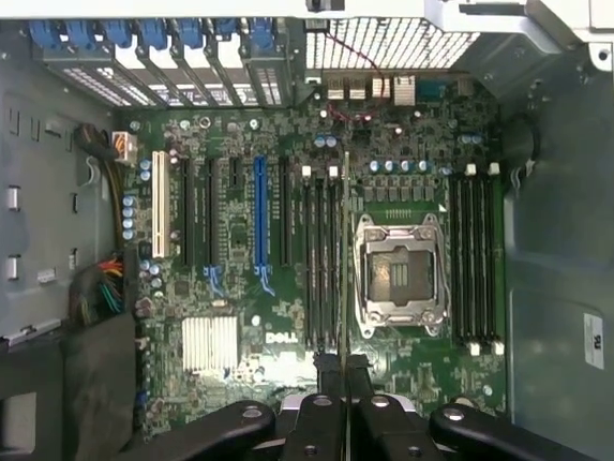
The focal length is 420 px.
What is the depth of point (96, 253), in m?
0.323
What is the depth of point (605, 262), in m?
0.229
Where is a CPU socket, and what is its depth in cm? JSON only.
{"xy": [401, 286], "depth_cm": 35.5}
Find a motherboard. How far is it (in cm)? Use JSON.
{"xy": [308, 229], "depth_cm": 35.6}
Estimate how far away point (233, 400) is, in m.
0.350
